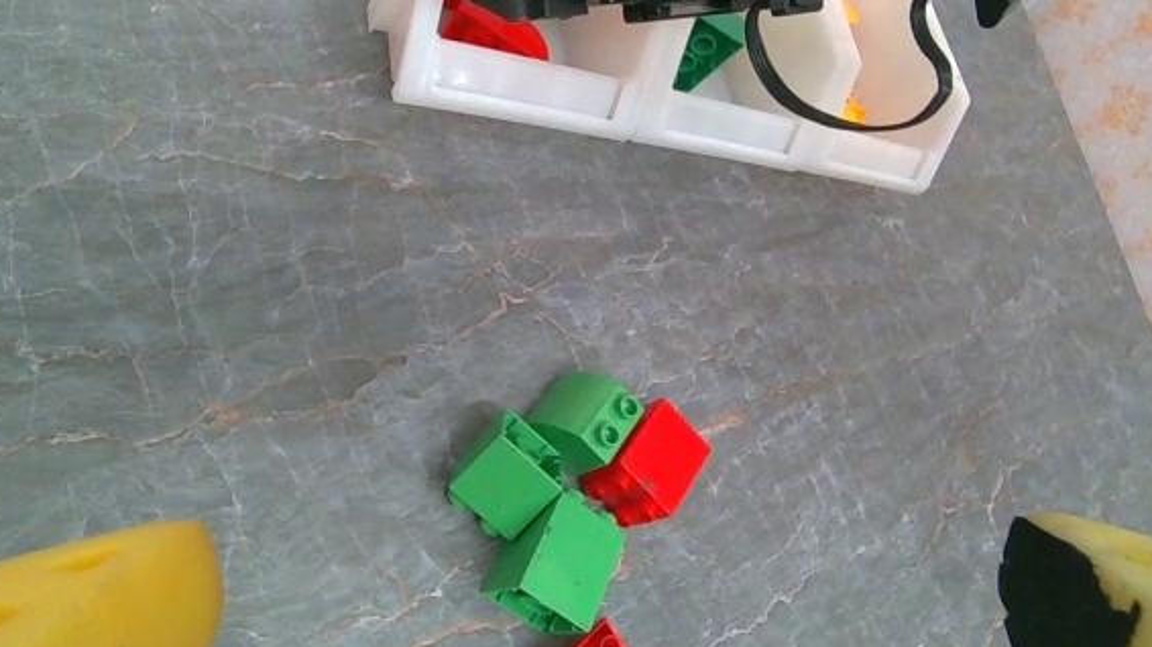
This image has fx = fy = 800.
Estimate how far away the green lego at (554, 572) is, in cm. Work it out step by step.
Physical size ≈ 4.9 cm
Edges: (528, 621), (590, 509)
Size in pixels = √((590 − 528)² + (621 − 509)²) = 128 px
Depth = focal length × physical size / size in pixels = 800 × 4.9 / 128 = 30.6 cm
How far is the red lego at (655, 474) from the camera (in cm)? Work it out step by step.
Physical size ≈ 3.3 cm
Edges: (625, 445), (682, 500)
Size in pixels = √((682 − 625)² + (500 − 445)²) = 79 px
Depth = focal length × physical size / size in pixels = 800 × 3.3 / 79 = 33.4 cm
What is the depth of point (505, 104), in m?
0.35
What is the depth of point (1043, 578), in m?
0.08
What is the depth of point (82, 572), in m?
0.08
